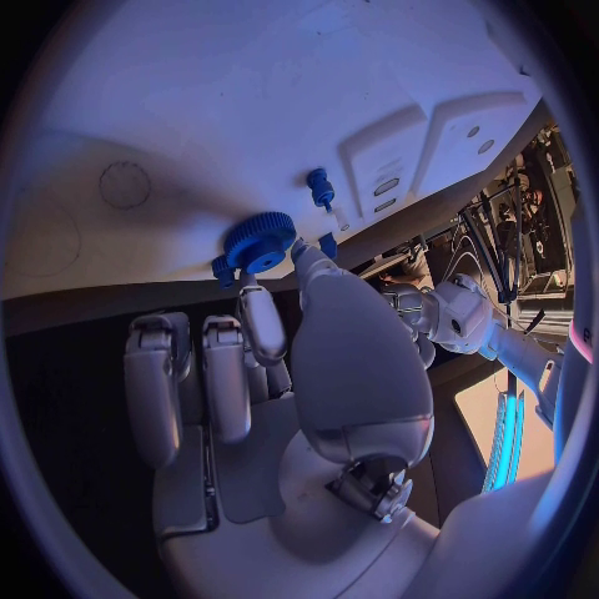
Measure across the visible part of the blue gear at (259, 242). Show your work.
True size ≈ 5.4 cm
Endpoints: (227, 259), (293, 226)
Size in the image = √((293 - 227)² + (259 - 226)²) = 74 px
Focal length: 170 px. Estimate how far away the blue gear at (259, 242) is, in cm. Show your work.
Distance = focal length × true size / size in the image = 170 × 5.4 / 74 = 12.4 cm
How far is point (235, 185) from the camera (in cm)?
7.8
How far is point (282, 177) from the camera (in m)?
0.087
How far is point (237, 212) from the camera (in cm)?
9.9
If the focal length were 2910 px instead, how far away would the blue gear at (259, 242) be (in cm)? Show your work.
Distance = focal length × true size / size in the image = 2910 × 5.4 / 74 = 212.4 cm
